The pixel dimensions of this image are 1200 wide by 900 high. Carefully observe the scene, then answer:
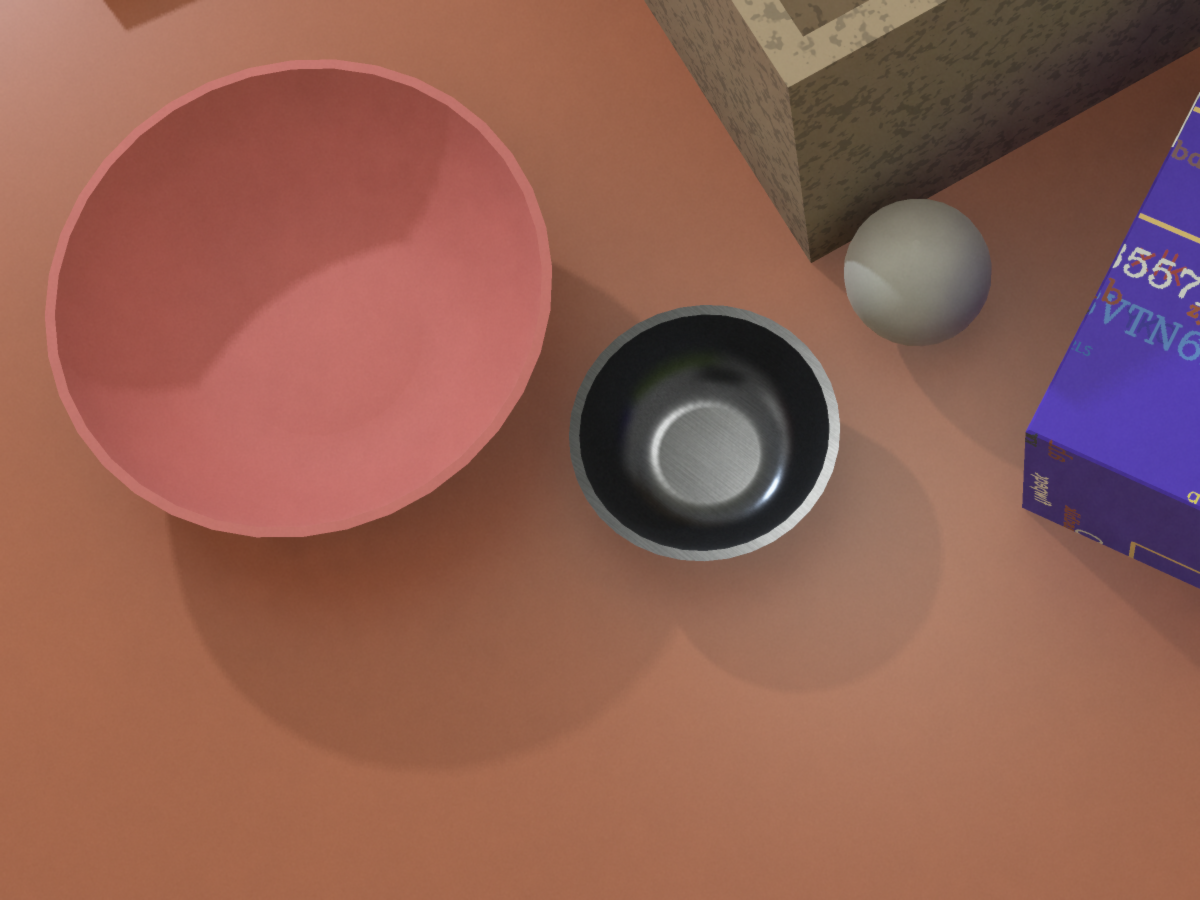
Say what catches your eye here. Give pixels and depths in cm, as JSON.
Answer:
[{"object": "bowl", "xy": [704, 433], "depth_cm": 90.4}]

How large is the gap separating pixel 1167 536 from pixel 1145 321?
0.061 meters

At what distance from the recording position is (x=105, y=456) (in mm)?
882

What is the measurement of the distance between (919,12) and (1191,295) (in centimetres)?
10.8

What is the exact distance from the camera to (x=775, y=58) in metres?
0.813

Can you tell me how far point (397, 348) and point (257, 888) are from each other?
6.55 inches

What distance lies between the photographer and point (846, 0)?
3.106 feet

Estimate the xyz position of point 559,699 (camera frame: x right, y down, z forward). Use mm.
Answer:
(-12, 72, 887)

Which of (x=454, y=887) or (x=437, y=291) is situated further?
(x=437, y=291)

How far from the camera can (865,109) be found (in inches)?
33.34

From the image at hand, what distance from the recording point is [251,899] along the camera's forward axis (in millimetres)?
878

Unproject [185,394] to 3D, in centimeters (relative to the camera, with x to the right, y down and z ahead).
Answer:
(-12.4, -1.7, 92.4)

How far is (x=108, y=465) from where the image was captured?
88.1 centimetres

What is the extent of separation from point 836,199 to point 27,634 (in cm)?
27.1

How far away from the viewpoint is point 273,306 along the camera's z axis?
934 mm

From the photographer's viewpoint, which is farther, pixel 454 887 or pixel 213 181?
pixel 213 181

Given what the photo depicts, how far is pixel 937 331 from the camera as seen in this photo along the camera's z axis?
2.898 ft
